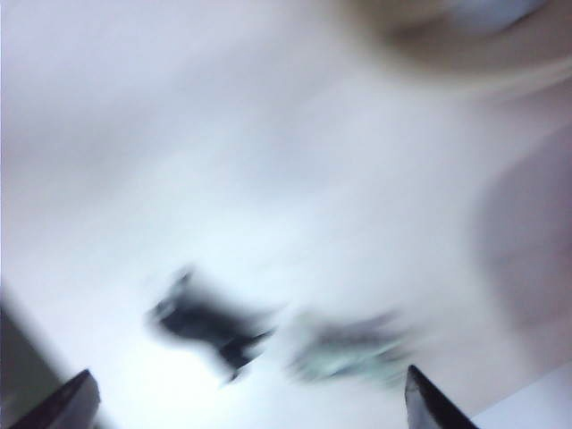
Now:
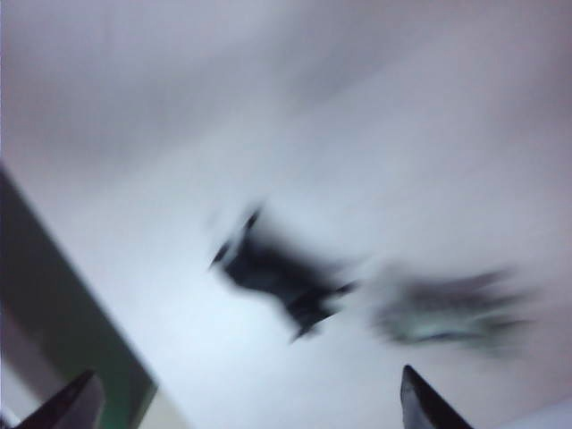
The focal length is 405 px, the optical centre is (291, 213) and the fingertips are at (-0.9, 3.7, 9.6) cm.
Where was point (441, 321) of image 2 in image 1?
[344, 358]
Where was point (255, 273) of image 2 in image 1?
[189, 325]
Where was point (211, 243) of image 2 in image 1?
[148, 301]
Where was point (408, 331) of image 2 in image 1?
[318, 369]
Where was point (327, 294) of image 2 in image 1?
[250, 341]
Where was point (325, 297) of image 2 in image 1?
[248, 344]
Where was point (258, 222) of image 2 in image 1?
[192, 279]
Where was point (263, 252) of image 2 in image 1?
[196, 306]
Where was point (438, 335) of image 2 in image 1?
[342, 371]
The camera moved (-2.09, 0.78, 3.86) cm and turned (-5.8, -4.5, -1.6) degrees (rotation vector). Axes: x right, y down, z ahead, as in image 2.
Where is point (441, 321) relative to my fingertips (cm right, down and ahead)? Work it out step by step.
Match in image 1: (344, 358)
Lens distortion: small
Corrected for the turn = (344, 358) rotated by (5.8, 4.5, 1.6) degrees = (371, 317)
Parallax in x = 371 - 441 = -70 px
Pixels from centre = 371 - 291 = 80 px
Depth = (focal length * move right - pixels from centre * move ahead) / parallax = (405 * (-2.09) - 80 * 3.86) / (-70) = (-846.45 - 308.8) / (-70) = -1155.25 / (-70) = 16.5 cm
Right of the camera = (x - centre x) * depth / focal length = (441 - 291) * 16.5 / 405 = 6.1 cm
Down from the camera = (y - centre y) * depth / focal length = (321 - 213) * 16.5 / 405 = 4.4 cm
From the fingertips = (right, down, depth) - fingertips = (6.1, 4.4, 16.5) - (-0.9, 3.7, 9.6) = (7.0, 0.7, 6.9) cm
Would closing now pinch that exact spot? no
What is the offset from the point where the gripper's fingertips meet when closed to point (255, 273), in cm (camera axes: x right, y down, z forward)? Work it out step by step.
Match in image 1: (189, 325)
Lens distortion: small
Corrected for the turn = (189, 325) rotated by (5.8, 4.5, 1.6) degrees = (222, 278)
Parallax in x = 222 - 255 = -33 px
Pixels from centre = 222 - 291 = -69 px
Depth = (focal length * move right - pixels from centre * move ahead) / parallax = (405 * (-2.09) - (-69) * 3.86) / (-33) = (-846.45 - (-266.34)) / (-33) = -580.11 / (-33) = 17.6 cm
Right of the camera = (x - centre x) * depth / focal length = (255 - 291) * 17.6 / 405 = -1.6 cm
Down from the camera = (y - centre y) * depth / focal length = (273 - 213) * 17.6 / 405 = 2.6 cm
From the fingertips = (right, down, depth) - fingertips = (-1.6, 2.6, 17.6) - (-0.9, 3.7, 9.6) = (-0.7, -1.1, 8.0) cm
Would closing now pinch that exact spot? no
